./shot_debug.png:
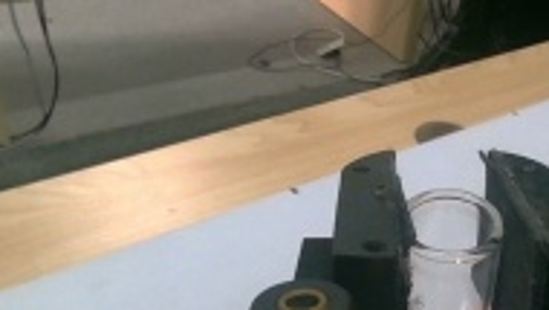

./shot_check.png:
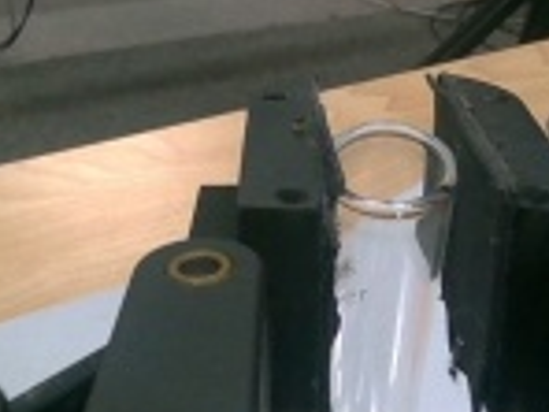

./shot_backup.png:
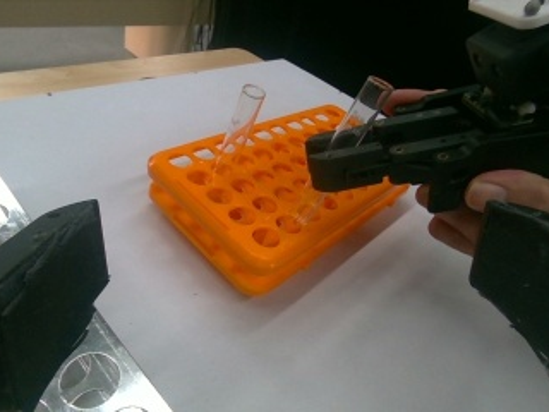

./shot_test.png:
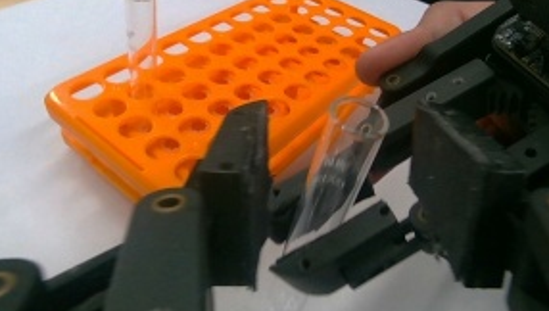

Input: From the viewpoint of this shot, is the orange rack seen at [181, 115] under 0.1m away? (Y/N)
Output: N
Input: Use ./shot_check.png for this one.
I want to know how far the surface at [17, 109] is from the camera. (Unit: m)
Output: 1.46
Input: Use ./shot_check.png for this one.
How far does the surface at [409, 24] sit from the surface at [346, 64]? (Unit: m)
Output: 0.24
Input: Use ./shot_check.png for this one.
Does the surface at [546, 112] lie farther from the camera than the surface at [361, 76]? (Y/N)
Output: N
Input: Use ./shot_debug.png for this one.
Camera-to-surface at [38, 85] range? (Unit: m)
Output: 1.84
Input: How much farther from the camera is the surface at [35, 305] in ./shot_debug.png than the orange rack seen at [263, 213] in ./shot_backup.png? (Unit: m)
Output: 0.06
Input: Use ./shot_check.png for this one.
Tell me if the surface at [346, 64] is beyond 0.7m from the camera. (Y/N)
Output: Y
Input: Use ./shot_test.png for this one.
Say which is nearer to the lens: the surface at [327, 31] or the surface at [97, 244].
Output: surface at [97, 244]
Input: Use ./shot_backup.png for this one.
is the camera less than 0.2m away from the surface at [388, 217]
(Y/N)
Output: N
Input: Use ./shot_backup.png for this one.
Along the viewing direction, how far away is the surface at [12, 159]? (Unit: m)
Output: 0.29
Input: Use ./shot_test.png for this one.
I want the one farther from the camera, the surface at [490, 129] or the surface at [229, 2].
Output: surface at [229, 2]
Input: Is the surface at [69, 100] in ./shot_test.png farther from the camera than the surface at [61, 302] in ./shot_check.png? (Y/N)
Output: N
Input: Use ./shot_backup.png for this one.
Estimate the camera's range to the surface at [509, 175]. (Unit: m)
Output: 0.19
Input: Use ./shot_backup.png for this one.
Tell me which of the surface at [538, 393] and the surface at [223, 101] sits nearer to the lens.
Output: surface at [538, 393]
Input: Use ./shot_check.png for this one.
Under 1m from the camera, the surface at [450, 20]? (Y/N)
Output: N
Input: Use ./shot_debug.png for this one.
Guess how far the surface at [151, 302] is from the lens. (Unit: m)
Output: 0.31
